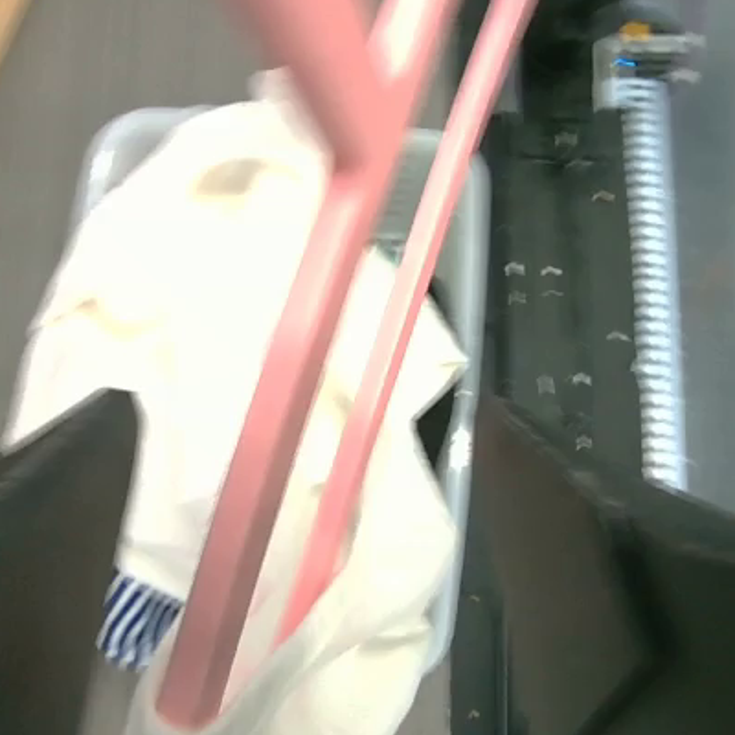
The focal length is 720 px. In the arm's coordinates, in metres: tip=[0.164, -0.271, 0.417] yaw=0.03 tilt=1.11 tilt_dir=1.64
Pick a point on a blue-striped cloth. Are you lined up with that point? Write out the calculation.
Blue-striped cloth: at (140, 614)
Where the gripper would land if it went straight down: (303, 404)
Offset right in the picture ≈ -0.121 m
Offset up in the picture ≈ -0.086 m
Picture right, in the arm's axes = (cos(yaw), sin(yaw)) = (cos(0.03), sin(0.03)) = (1.000, 0.030)
Picture up, in the arm's axes = (-sin(yaw), cos(yaw)) = (-0.030, 1.000)
Move = offset right × picture right + offset up × picture up = -0.121 × (1.000, 0.030) + (-0.086) × (-0.030, 1.000) = (-0.118, -0.090) m
New position = tip + move = (0.164, -0.271) + (-0.118, -0.090) = (0.046, -0.361) m
Length of the move = √((-0.118)² + (-0.090)²) = 0.148 m
Lined up (within 0.02 m)? 0.148 ≥ 0.02, so no
